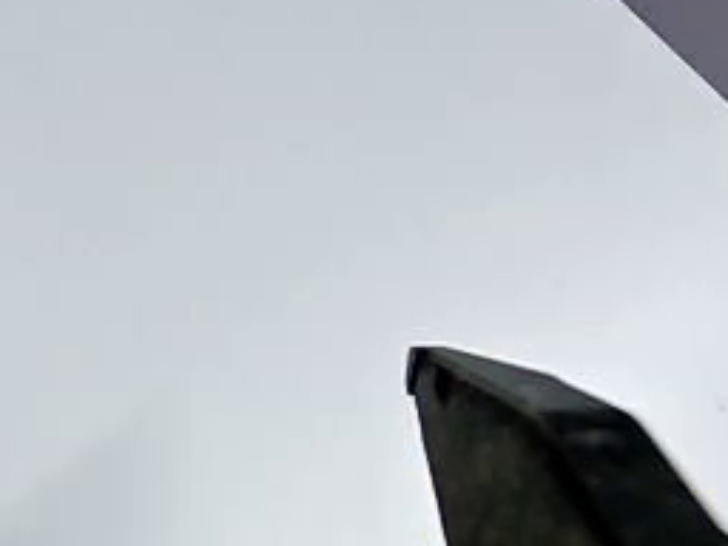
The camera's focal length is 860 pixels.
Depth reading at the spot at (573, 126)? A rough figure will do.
Estimated at 28 cm.

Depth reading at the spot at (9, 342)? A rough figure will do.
Estimated at 15 cm.

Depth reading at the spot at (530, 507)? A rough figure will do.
Estimated at 8 cm.

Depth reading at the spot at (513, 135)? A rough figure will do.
Estimated at 27 cm.

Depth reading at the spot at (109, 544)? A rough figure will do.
Estimated at 14 cm.

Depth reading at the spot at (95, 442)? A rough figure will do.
Estimated at 15 cm.

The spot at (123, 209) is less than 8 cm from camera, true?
No.

